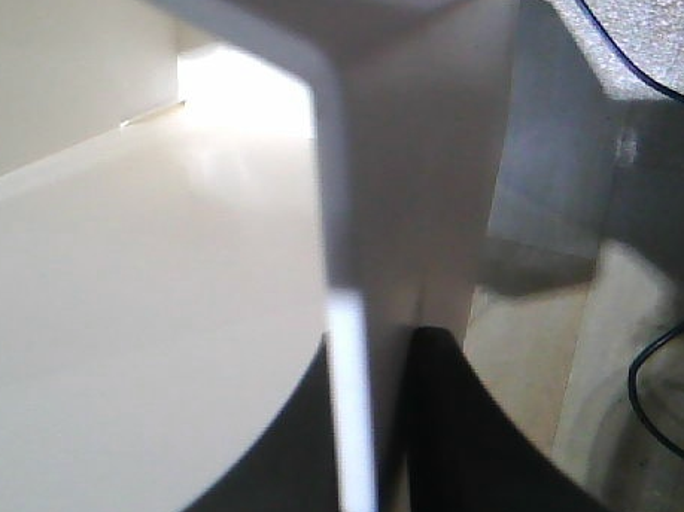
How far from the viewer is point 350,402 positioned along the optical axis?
9.2 centimetres

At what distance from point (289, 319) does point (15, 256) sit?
147 millimetres

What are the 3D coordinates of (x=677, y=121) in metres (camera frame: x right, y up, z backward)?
(0.323, 0.129, -0.688)

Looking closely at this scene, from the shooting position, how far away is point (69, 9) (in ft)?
1.479

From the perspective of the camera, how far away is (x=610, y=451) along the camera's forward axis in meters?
0.769

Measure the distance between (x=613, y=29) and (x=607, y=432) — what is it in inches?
16.09

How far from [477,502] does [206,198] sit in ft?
1.200

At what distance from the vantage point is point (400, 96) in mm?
103

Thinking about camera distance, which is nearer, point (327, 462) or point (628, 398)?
point (327, 462)

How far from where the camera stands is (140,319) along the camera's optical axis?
0.324 m

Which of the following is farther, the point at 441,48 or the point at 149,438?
the point at 149,438

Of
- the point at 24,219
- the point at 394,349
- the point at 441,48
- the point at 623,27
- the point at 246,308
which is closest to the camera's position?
the point at 394,349

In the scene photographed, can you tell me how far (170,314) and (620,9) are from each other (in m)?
0.557

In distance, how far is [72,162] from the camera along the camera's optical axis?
449mm

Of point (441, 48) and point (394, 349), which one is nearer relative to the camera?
point (394, 349)

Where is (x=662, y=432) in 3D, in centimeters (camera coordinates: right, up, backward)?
(32.5, -17.8, -75.1)

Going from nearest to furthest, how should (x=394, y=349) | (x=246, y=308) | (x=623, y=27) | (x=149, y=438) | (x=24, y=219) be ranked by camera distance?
(x=394, y=349), (x=149, y=438), (x=246, y=308), (x=24, y=219), (x=623, y=27)

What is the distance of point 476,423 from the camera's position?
0.088 meters

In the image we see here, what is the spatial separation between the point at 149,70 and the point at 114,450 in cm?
32.8

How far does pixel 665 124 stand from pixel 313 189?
0.402 meters

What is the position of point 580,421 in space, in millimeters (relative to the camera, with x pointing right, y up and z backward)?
(248, -172, -771)

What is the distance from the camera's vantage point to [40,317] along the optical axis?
327mm

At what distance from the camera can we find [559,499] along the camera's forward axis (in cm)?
7.2
